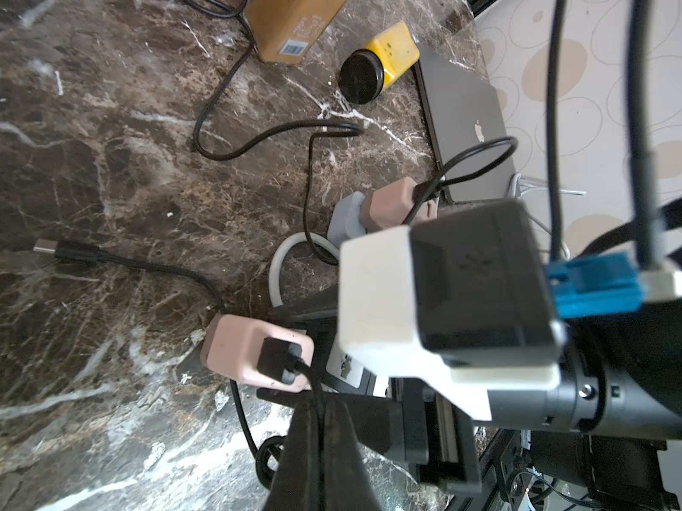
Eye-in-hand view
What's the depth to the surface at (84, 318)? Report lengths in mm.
130
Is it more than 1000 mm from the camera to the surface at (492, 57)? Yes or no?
No
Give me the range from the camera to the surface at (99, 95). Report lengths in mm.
149
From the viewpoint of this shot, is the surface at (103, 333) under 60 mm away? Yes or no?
No
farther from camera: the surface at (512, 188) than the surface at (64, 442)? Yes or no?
Yes
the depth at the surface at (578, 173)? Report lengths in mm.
625
